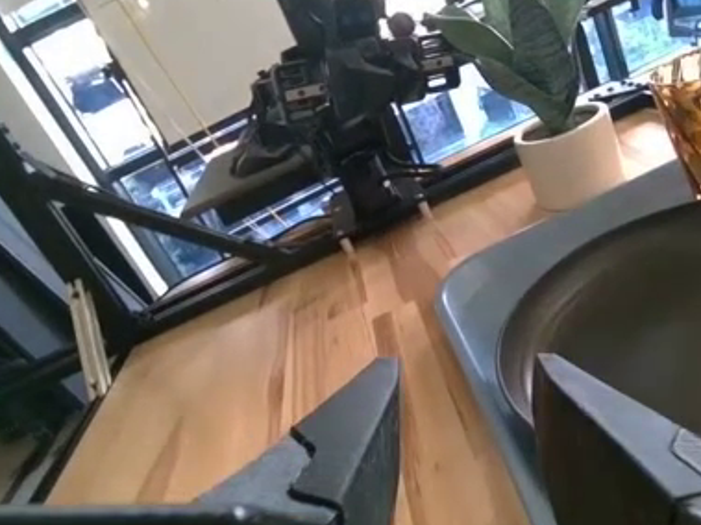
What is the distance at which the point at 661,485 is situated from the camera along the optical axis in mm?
59

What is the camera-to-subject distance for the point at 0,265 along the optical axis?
3.624ft

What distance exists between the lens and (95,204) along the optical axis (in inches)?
29.43

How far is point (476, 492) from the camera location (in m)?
0.321

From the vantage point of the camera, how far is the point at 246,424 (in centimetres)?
50.0

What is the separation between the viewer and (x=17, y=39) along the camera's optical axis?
3.136 m

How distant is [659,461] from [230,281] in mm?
769

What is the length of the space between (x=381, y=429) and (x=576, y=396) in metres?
0.029

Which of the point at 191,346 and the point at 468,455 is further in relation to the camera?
the point at 191,346

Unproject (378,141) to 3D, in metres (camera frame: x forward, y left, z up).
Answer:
(0.736, -0.036, 0.147)

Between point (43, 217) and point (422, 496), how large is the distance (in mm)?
597

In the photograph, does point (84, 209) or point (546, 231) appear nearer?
point (546, 231)

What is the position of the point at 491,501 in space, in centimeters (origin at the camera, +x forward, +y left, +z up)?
(31.0, -7.5, -12.8)

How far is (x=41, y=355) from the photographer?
0.887 m

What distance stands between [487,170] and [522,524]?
1.779 feet

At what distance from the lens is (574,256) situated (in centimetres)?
41.3

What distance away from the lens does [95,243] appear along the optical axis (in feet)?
2.693

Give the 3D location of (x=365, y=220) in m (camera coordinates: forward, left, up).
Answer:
(0.763, -0.021, 0.052)

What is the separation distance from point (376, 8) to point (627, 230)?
325 millimetres

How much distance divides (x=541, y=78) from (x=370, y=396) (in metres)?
0.517

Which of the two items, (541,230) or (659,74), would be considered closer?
(659,74)

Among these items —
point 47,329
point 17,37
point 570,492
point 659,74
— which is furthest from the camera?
point 17,37

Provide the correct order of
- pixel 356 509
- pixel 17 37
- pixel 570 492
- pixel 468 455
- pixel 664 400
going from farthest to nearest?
pixel 17 37 → pixel 468 455 → pixel 664 400 → pixel 570 492 → pixel 356 509
